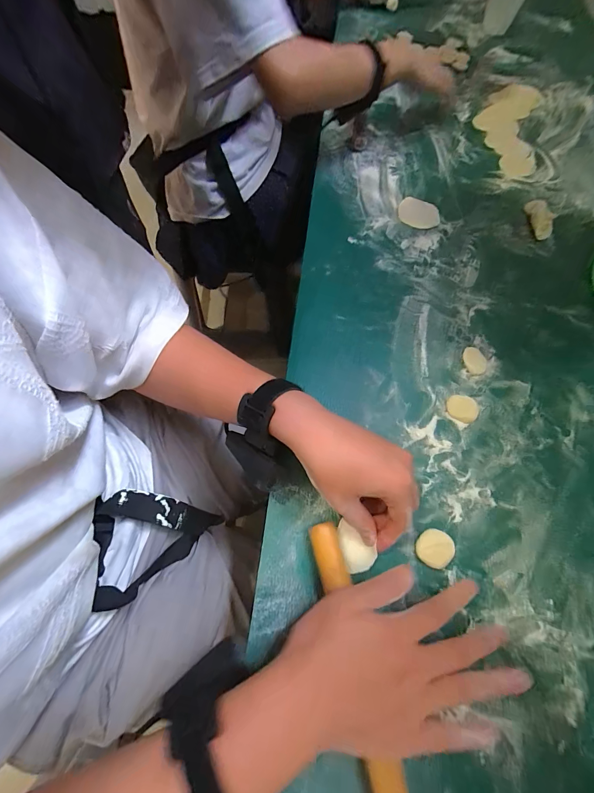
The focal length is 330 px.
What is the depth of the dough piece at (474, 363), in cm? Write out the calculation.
Edges: (474, 347), (474, 376)
Real span ≈ 3.6 cm
Span in pixels = 376 − 347 = 29 px
Distance from the camera = focal length × real span / span in pixels = 330 × 3.6 / 29 = 41.0 cm
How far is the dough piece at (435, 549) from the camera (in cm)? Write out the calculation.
Edges: (435, 528), (435, 569)
Real span ≈ 4.0 cm
Span in pixels = 569 − 528 = 41 px
Distance from the camera = focal length × real span / span in pixels = 330 × 4.0 / 41 = 32.2 cm
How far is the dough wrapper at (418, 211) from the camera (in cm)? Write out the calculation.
Edges: (397, 207), (440, 221)
Real span ≈ 7.0 cm
Span in pixels = √((440 − 397)² + (221 − 207)²) = 45 px
Distance from the camera = focal length × real span / span in pixels = 330 × 7.0 / 45 = 51.3 cm
